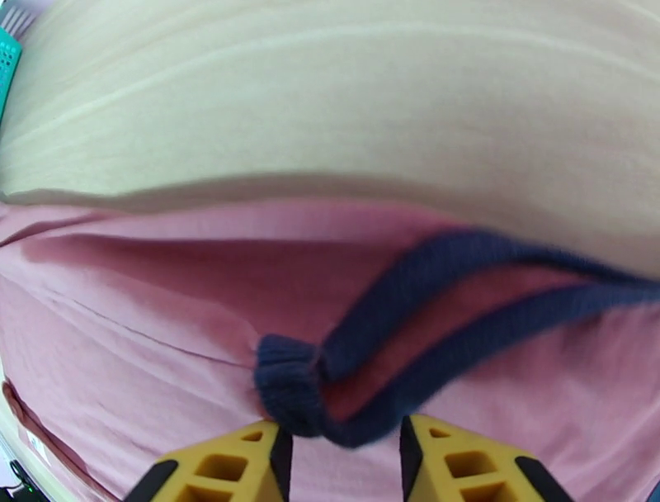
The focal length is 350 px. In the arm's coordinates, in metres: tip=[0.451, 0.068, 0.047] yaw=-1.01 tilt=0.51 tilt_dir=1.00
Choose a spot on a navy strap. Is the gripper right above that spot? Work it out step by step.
Navy strap: pixel (450, 261)
Where the gripper would land: (368, 387)
Error right in the picture ~ 0.029 m
Error up in the picture ~ 0.048 m
Picture right, in the arm's axes = (cos(yaw), sin(yaw)) = (cos(-1.01), sin(-1.01)) = (0.532, -0.847)
Picture up, in the arm's axes = (-sin(yaw), cos(yaw)) = (0.847, 0.532)
Move = error right * picture right + error up * picture up = 0.029 * (0.532, -0.847) + 0.048 * (0.847, 0.532) = (0.056, 0.001) m
New position = tip + move = (0.451, 0.068) + (0.056, 0.001) = (0.507, 0.069) m
Distance to move = sqrt(0.056**2 + 0.001**2) = 0.056 m
Lined up (within 0.02 m)? 0.056 >= 0.02, so no
